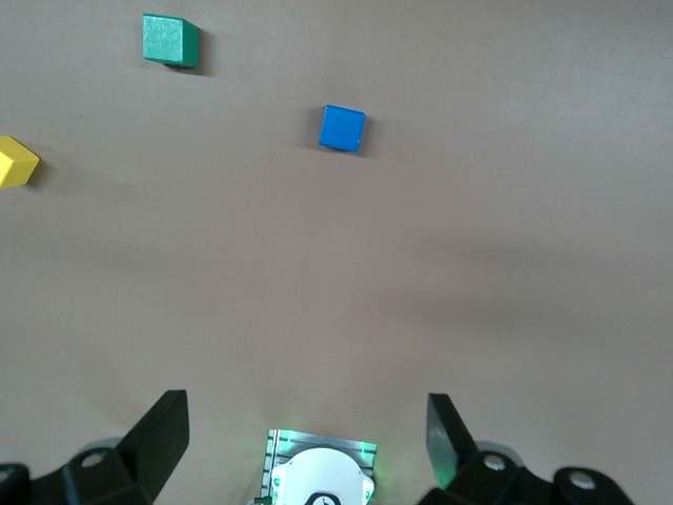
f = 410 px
(1) How far does the blue block @ (344, 128) sit to either side of the jaws?
Options: left: 0.8 inches | right: 0.8 inches
Solution: right: 0.8 inches
(2) Moving forward 6 inches along where it's aimed, does the hand stay short of the blue block @ (344, 128)?
Options: Yes | No
Solution: Yes
